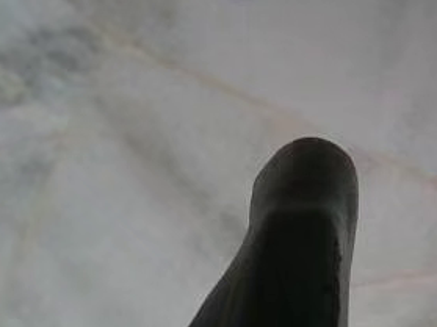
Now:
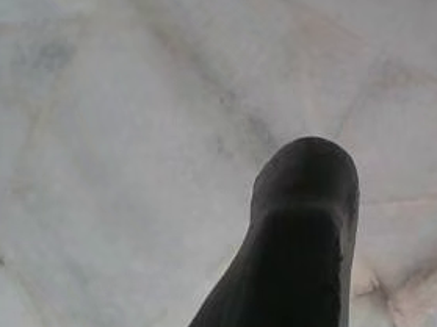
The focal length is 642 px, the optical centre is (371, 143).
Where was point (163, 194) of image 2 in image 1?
[149, 296]
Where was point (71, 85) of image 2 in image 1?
[53, 198]
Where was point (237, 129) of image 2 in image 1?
[213, 227]
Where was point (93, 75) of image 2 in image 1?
[72, 187]
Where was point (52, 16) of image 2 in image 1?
[30, 134]
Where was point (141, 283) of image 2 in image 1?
out of view
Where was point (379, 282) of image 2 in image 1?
out of view
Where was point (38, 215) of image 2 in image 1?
[32, 326]
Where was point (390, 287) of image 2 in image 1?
out of view
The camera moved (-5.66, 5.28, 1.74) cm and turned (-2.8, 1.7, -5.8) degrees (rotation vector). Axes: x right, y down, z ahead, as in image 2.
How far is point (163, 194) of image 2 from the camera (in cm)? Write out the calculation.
In image 1: (149, 296)
Lens distortion: small
With the camera's turn undone = (149, 296) rotated by (2.8, -1.7, 5.8) degrees = (117, 241)
Disparity in y = 241 − 194 = 47 px
Pixels from centre = 241 − 143 = 98 px
Depth = (focal length × move down − pixels from centre × move ahead) / disparity = (642 × 5.28 − 98 × 1.74) / 47 = (3389.76 − 170.52) / 47 = 3219.24 / 47 = 68.5 cm
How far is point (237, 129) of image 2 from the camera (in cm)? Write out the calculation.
In image 1: (213, 227)
Lens distortion: small
With the camera's turn undone = (213, 227) rotated by (2.8, -1.7, 5.8) degrees = (187, 178)
Disparity in x = 187 − 237 = -50 px
Pixels from centre = 187 − 371 = -184 px
Depth = (focal length × move right − pixels from centre × move ahead) / disparity = (642 × (-5.66) − (-184) × 1.74) / (-50) = (-3633.72 − (-320.16)) / (-50) = -3313.56 / (-50) = 66.3 cm
